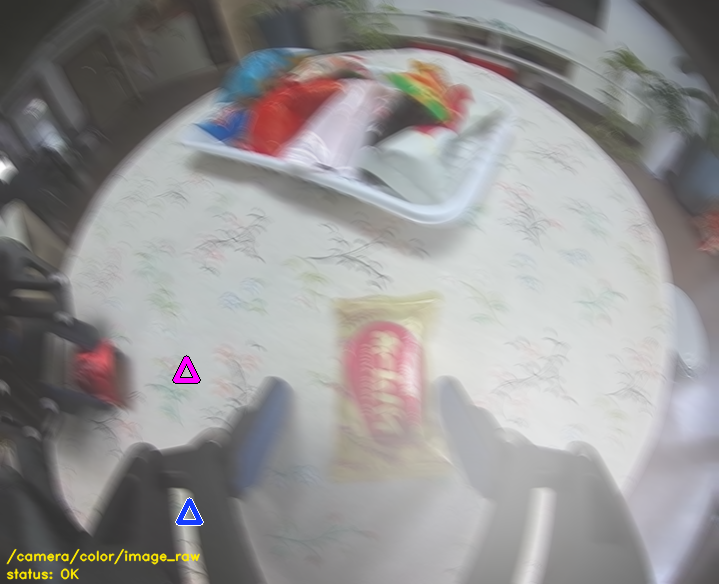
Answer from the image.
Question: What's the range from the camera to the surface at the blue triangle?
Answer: approx. 0.100 m

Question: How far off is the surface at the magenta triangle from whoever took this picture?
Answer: approx. 0.134 m

